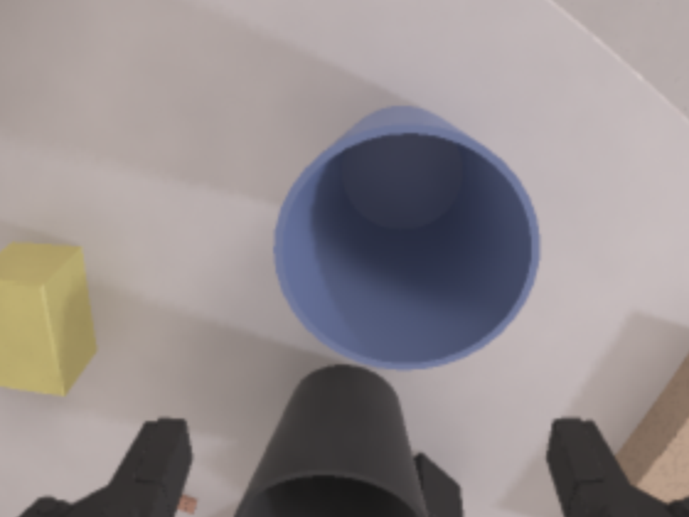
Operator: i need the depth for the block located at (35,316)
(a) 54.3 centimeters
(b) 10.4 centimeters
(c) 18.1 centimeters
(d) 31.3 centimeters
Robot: (d) 31.3 centimeters
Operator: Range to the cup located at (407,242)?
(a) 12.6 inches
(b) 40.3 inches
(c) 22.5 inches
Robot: (a) 12.6 inches
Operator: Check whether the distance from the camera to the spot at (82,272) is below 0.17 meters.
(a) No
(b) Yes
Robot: (a) No
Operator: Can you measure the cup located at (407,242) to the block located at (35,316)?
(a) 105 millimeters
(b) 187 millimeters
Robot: (b) 187 millimeters
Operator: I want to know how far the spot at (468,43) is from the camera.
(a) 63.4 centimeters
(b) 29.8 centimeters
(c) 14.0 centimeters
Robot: (b) 29.8 centimeters
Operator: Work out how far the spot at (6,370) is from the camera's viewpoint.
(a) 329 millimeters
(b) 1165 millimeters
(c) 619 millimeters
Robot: (a) 329 millimeters
